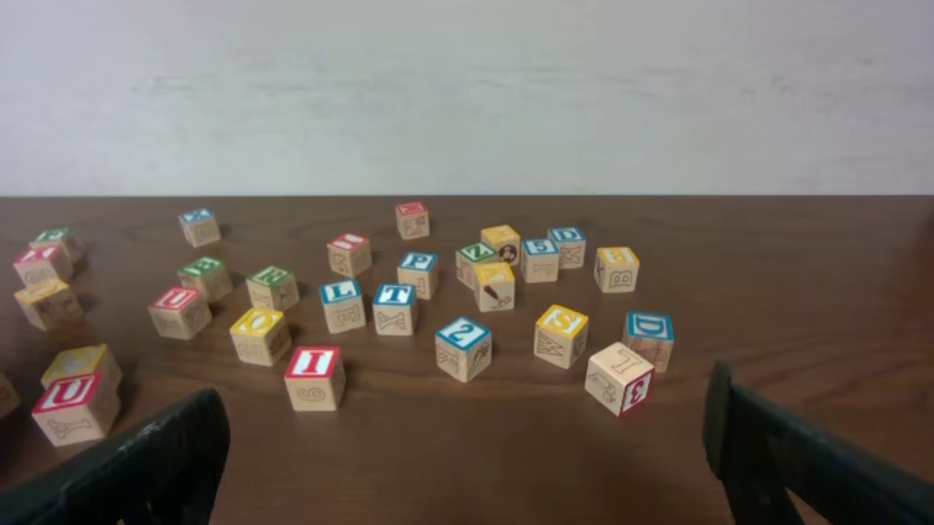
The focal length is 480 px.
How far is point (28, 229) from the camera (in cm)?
56.5
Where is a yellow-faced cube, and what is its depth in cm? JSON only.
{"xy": [559, 344], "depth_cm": 34.1}
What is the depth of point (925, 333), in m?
0.377
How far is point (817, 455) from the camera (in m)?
0.068
